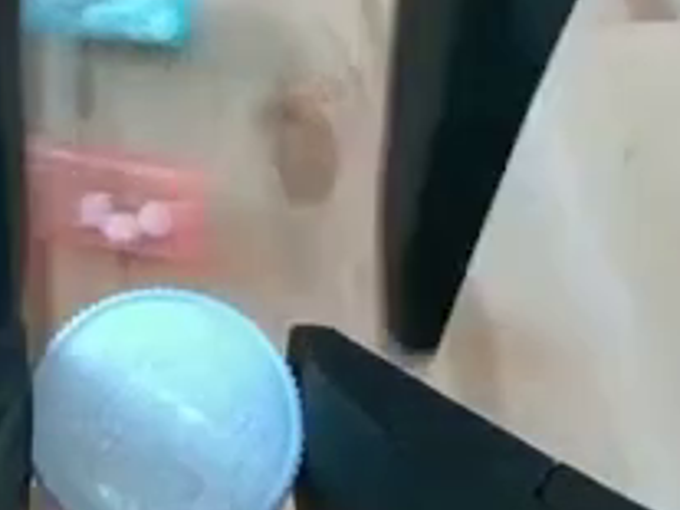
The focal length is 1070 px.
Where along the depth axis is the orange bottle @ x=162, y=455, counting from the camera, in centimeters? Return JSON. -> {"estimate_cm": 9.4}
What's the range from the camera to pixel x=372, y=64, in centimeters? Return JSON. -> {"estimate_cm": 29.1}
Estimate the camera's range to pixel x=139, y=281. I need it in centimeters. Return JSON. -> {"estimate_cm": 24.8}
what depth is pixel x=451, y=459 at
I need it in centimeters. Return JSON. -> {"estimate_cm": 8.1}
Need depth of pixel x=537, y=343 from the camera. I need it in centimeters. Return JSON. -> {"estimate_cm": 26.1}
What distance separates pixel x=418, y=432 from the orange bottle @ x=162, y=455, in centimeters? Return JSON. -> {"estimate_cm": 2.3}
Tell me which of pixel x=507, y=505 and pixel x=238, y=139 sits nearer to the lens. Return JSON. -> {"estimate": "pixel x=507, y=505"}
Please tell me the depth of pixel x=418, y=432 as seen from the camera. I need it in centimeters. Return JSON. -> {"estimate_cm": 8.5}
